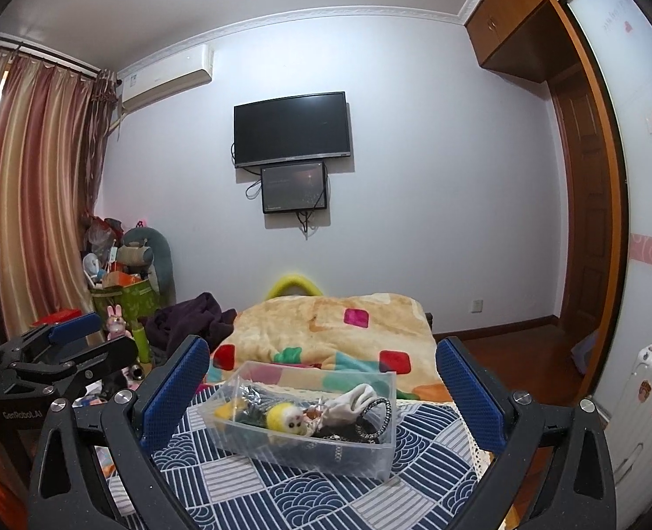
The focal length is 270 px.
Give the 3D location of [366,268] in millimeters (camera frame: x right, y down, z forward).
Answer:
(255, 19, 1707)

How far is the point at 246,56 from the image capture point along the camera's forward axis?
1.477 m

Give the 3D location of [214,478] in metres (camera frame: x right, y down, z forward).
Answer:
(-0.144, 0.279, 0.251)

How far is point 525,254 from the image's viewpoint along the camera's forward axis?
1621mm

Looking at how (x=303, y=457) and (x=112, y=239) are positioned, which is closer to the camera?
(x=303, y=457)

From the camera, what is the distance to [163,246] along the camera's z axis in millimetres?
1660

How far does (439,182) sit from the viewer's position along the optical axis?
5.170ft

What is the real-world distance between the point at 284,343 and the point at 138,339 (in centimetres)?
71.0

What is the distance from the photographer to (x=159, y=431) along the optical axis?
0.223 feet

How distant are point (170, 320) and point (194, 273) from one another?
0.915 metres

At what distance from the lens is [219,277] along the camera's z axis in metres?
1.769

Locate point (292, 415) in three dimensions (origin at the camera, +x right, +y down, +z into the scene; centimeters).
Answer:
(-4.0, 18.1, 29.0)

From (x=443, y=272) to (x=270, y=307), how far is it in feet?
3.968

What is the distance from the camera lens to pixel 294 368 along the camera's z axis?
0.440m

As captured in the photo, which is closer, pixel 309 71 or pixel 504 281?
pixel 309 71

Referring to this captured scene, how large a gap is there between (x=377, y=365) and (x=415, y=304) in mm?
393

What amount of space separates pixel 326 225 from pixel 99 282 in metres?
1.607

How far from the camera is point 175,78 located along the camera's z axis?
1395 millimetres

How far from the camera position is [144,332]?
967mm

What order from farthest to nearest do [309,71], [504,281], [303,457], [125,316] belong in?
[504,281], [309,71], [125,316], [303,457]

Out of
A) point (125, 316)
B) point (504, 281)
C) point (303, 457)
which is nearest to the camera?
point (303, 457)

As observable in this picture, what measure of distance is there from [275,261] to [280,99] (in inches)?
41.59

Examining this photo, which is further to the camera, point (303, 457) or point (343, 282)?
point (343, 282)
